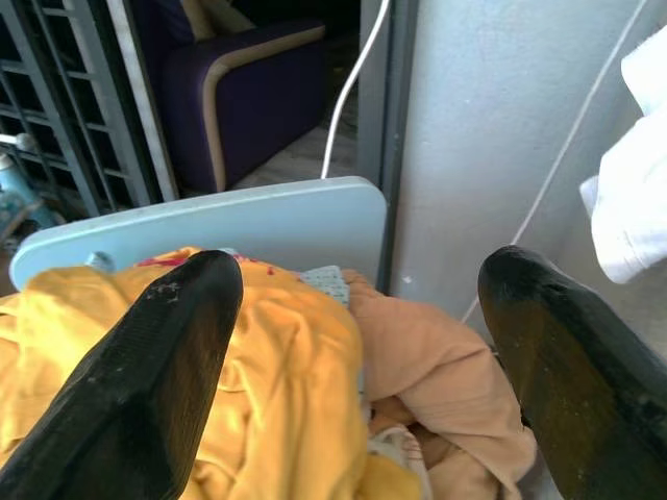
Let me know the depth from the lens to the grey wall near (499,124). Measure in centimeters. About 71.0 cm
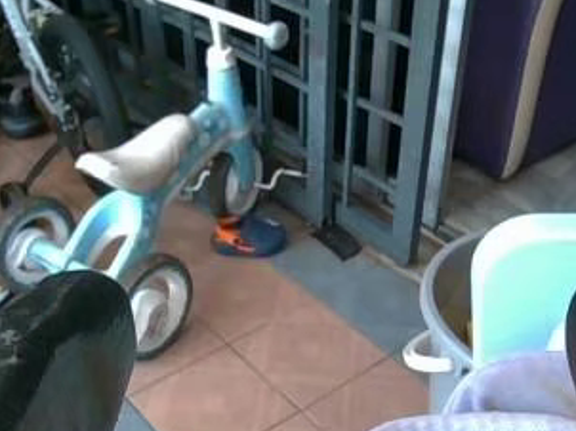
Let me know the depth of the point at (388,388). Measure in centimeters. About 108.6 cm
